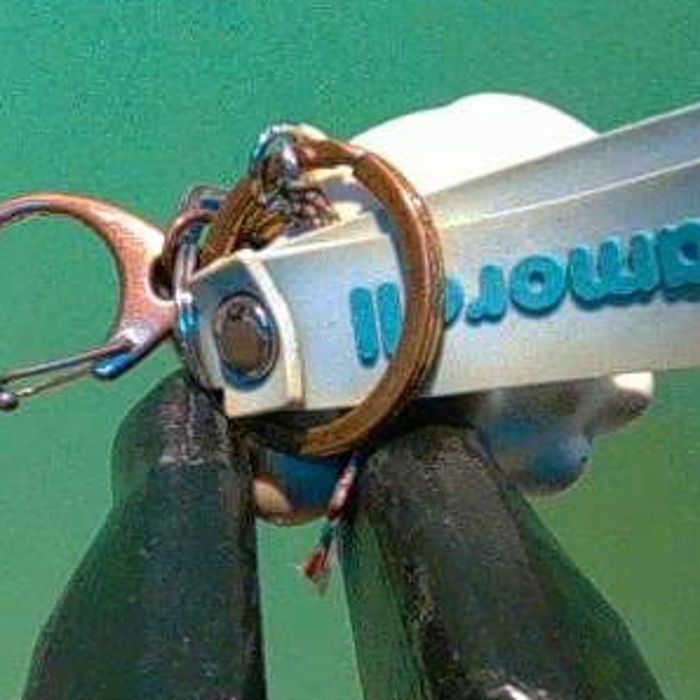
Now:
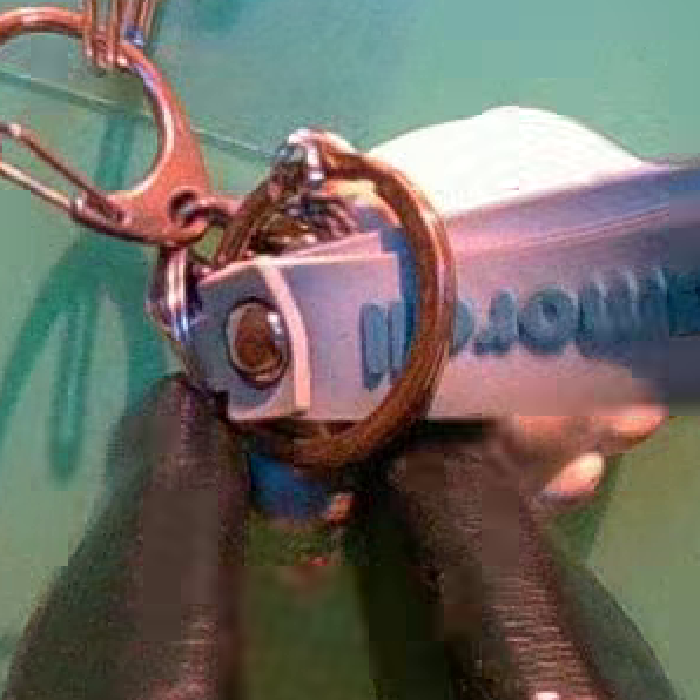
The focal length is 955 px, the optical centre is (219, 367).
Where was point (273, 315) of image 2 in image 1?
moved
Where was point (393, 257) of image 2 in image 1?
moved
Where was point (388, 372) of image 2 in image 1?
moved
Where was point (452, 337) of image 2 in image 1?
moved
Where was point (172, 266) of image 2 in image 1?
moved
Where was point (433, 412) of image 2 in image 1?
moved
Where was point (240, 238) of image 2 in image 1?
on the gripper
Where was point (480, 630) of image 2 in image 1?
on the gripper
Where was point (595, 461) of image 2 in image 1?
on the gripper
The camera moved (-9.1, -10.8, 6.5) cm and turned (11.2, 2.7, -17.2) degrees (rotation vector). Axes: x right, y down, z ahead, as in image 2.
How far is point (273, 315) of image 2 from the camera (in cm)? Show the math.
In image 1: it moved, so can't triangulate
Depth ≈ 8.6 cm
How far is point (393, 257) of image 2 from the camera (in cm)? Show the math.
In image 1: it moved, so can't triangulate
Depth ≈ 8.1 cm
